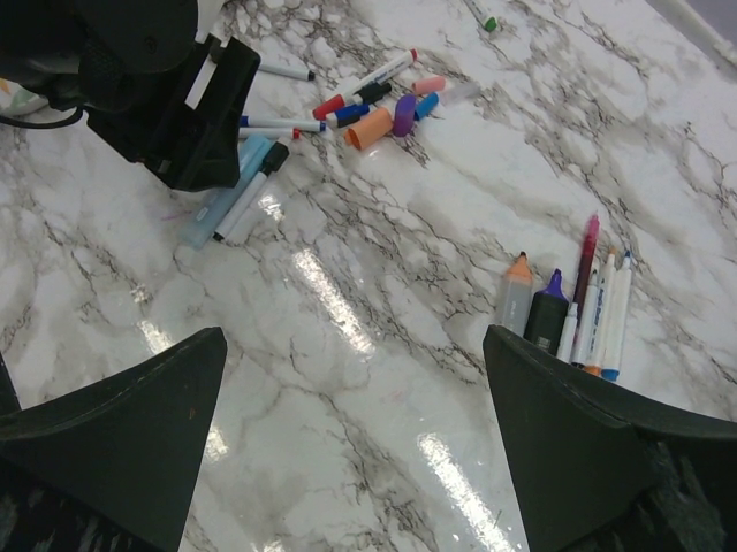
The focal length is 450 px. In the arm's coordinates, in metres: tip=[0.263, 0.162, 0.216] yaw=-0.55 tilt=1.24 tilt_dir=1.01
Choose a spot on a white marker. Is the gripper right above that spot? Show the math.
White marker: at (615, 342)
Where the gripper would land: (356, 404)
Offset right in the picture ≈ 0.200 m
Offset up in the picture ≈ 0.044 m
Picture right, in the arm's axes = (cos(yaw), sin(yaw)) = (cos(-0.55), sin(-0.55)) = (0.853, -0.523)
Picture up, in the arm's axes = (-sin(yaw), cos(yaw)) = (0.523, 0.853)
Move = offset right * picture right + offset up * picture up = 0.200 * (0.853, -0.523) + 0.044 * (0.523, 0.853) = (0.194, -0.067) m
Goal = tip + move = (0.263, 0.162) + (0.194, -0.067) = (0.457, 0.095) m
Distance to move = sqrt(0.194^2 + (-0.067)^2) = 0.205 m
Lined up (within 0.02 m)? 0.205 >= 0.02, so no
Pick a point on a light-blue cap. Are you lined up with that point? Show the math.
Light-blue cap: at (198, 230)
Where the gripper would land: (356, 404)
Offset right in the picture ≈ -0.131 m
Offset up in the picture ≈ 0.137 m
Picture right, in the arm's axes = (cos(yaw), sin(yaw)) = (cos(-0.55), sin(-0.55)) = (0.853, -0.523)
Picture up, in the arm's axes = (-sin(yaw), cos(yaw)) = (0.523, 0.853)
Move = offset right * picture right + offset up * picture up = -0.131 * (0.853, -0.523) + 0.137 * (0.523, 0.853) = (-0.040, 0.185) m
Goal = tip + move = (0.263, 0.162) + (-0.040, 0.185) = (0.223, 0.347) m
Distance to move = sqrt((-0.040)^2 + 0.185^2) = 0.189 m
Lined up (within 0.02 m)? 0.189 >= 0.02, so no
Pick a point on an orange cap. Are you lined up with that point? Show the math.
Orange cap: at (377, 123)
Where the gripper would land: (356, 404)
Offset right in the picture ≈ 0.017 m
Offset up in the picture ≈ 0.240 m
Picture right, in the arm's axes = (cos(yaw), sin(yaw)) = (cos(-0.55), sin(-0.55)) = (0.853, -0.523)
Picture up, in the arm's axes = (-sin(yaw), cos(yaw)) = (0.523, 0.853)
Move = offset right * picture right + offset up * picture up = 0.017 * (0.853, -0.523) + 0.240 * (0.523, 0.853) = (0.140, 0.196) m
Goal = tip + move = (0.263, 0.162) + (0.140, 0.196) = (0.403, 0.358) m
Distance to move = sqrt(0.140^2 + 0.196^2) = 0.241 m
Lined up (within 0.02 m)? 0.241 >= 0.02, so no
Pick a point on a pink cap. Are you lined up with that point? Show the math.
Pink cap: at (431, 85)
Where the gripper would land: (356, 404)
Offset right in the picture ≈ 0.070 m
Offset up in the picture ≈ 0.294 m
Picture right, in the arm's axes = (cos(yaw), sin(yaw)) = (cos(-0.55), sin(-0.55)) = (0.853, -0.523)
Picture up, in the arm's axes = (-sin(yaw), cos(yaw)) = (0.523, 0.853)
Move = offset right * picture right + offset up * picture up = 0.070 * (0.853, -0.523) + 0.294 * (0.523, 0.853) = (0.213, 0.214) m
Goal = tip + move = (0.263, 0.162) + (0.213, 0.214) = (0.476, 0.376) m
Distance to move = sqrt(0.213^2 + 0.214^2) = 0.302 m
Lined up (within 0.02 m)? 0.302 >= 0.02, so no
